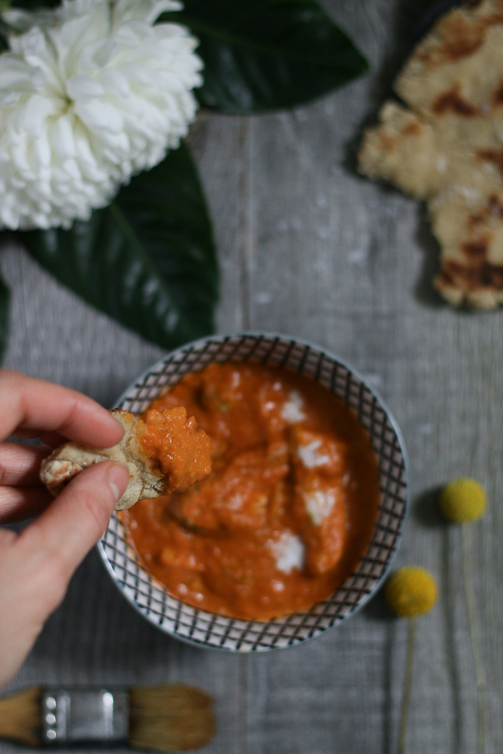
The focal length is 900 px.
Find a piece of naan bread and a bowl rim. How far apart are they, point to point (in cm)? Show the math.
Piece of naan bread: pixel (136, 457), depth: about 31.9 cm
Bowl rim: pixel (399, 531), depth: about 34.8 cm
Difference across the image: about 10.2 cm
Depth difference = 34.8 - 31.9 = 2.9 cm
Total distance = sqrt(difference across the image^2 + depth difference^2) = sqrt(10.2^2 + 2.9^2) = 10.6 cm
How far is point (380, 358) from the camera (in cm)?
41.4
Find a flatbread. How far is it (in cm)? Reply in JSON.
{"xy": [120, 452], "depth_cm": 31.5}
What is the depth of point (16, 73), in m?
0.33
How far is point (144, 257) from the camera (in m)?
0.40
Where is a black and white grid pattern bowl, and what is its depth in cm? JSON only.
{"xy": [383, 532], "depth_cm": 36.0}
